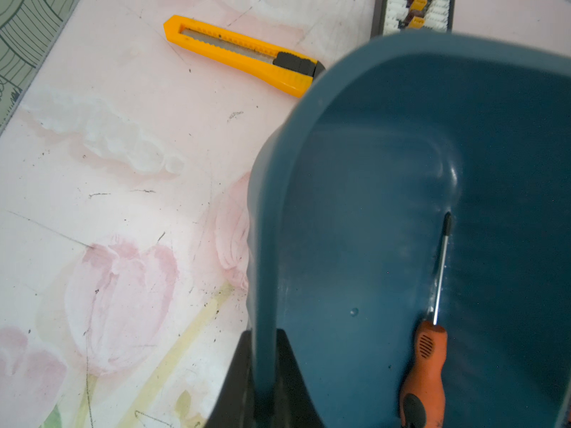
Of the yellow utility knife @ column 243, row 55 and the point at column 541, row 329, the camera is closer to the point at column 541, row 329.
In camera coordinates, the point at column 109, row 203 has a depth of 0.19 metres.
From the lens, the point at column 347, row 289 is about 0.16 metres away.
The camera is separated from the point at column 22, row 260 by 0.18 metres.
